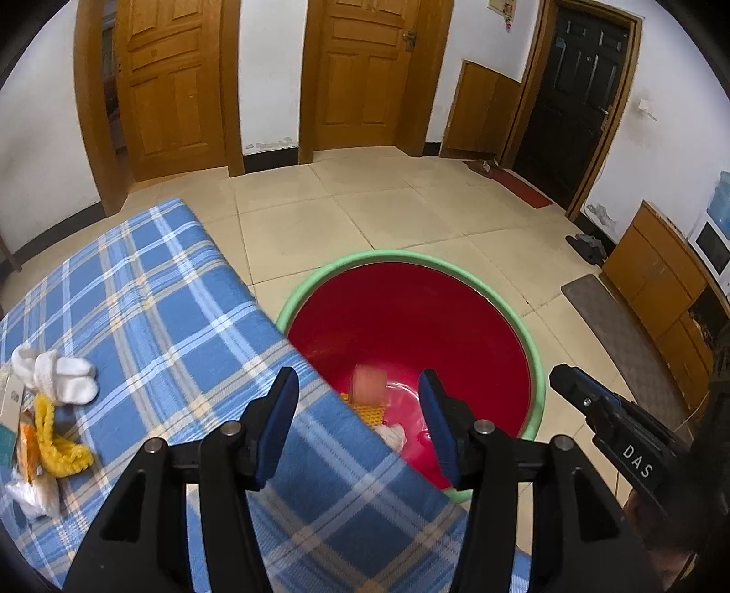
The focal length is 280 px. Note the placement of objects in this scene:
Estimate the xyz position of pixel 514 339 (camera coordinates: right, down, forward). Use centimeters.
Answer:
(15.1, 3.7, 24.8)

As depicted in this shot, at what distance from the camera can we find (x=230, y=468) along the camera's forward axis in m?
0.058

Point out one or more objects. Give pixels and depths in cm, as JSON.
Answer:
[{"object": "orange box", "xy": [371, 380], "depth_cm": 41.9}, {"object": "blue plaid tablecloth", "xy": [159, 310], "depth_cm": 19.1}]

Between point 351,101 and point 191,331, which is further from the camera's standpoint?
point 351,101

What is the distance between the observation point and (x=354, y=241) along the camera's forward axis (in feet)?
3.845

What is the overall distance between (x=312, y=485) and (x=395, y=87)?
2326 mm

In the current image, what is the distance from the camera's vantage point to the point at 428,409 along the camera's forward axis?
10.0 cm

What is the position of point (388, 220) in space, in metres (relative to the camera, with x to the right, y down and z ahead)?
(0.126, -0.391, 1.309)

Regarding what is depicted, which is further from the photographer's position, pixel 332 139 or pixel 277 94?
pixel 332 139

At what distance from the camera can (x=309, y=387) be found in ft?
0.557

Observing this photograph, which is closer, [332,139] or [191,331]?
[191,331]

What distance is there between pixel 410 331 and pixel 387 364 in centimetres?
9.6

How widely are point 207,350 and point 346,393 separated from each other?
291 millimetres

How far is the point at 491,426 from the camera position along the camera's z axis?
75 millimetres

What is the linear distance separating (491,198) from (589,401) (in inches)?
74.41

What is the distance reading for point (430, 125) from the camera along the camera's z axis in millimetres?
1816

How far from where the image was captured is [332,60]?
1.325 metres

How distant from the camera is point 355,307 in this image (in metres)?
0.324
